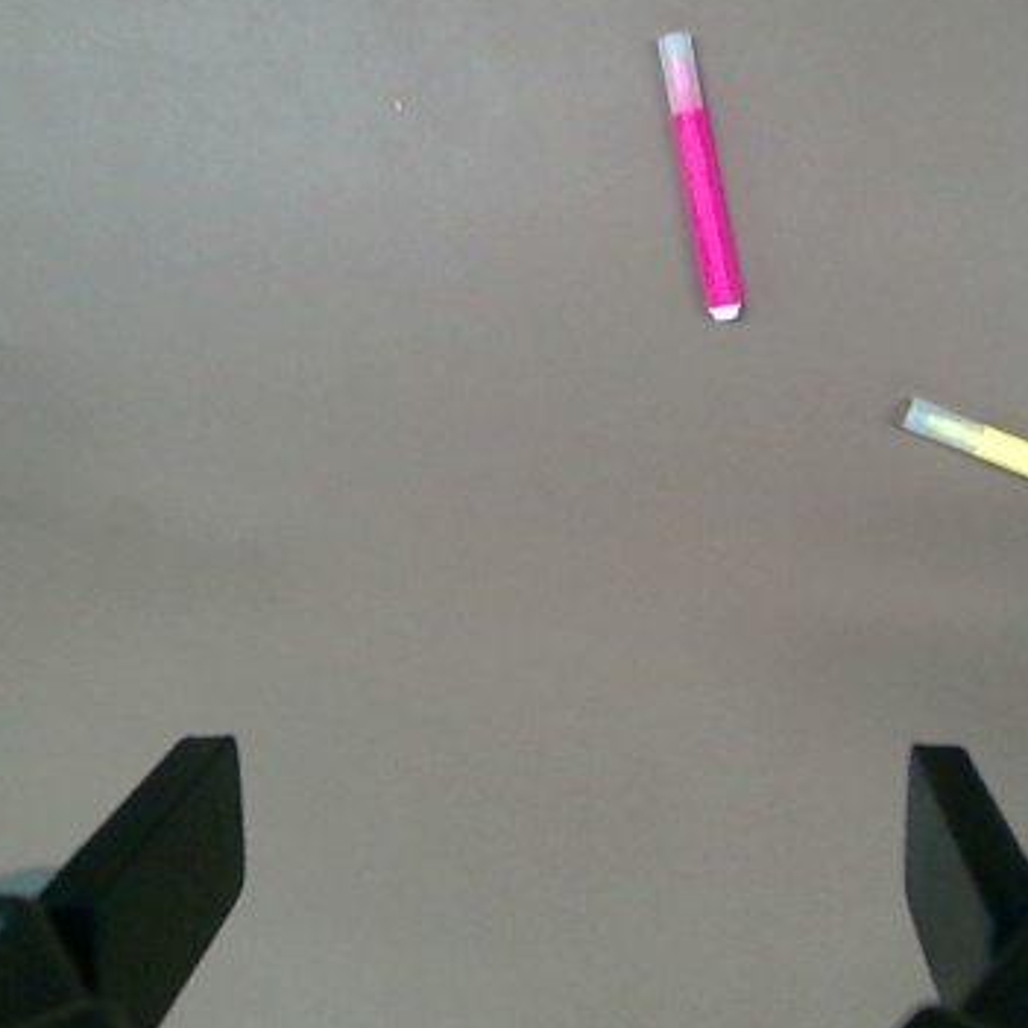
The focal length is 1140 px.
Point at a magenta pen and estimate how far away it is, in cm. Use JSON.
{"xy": [704, 194], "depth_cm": 52.6}
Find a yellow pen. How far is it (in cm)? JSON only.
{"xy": [926, 420], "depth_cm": 53.3}
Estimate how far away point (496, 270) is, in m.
0.546
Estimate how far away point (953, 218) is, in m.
0.528
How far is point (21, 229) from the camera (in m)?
0.561
